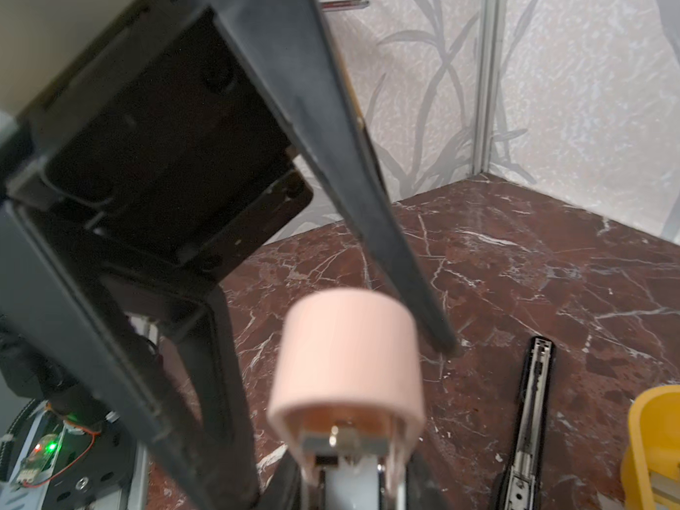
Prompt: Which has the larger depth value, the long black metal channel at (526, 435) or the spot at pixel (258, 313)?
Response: the spot at pixel (258, 313)

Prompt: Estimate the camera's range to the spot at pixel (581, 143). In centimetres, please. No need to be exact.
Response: 59 centimetres

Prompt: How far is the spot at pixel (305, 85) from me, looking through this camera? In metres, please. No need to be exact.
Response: 0.07 metres

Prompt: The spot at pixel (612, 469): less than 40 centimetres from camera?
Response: yes

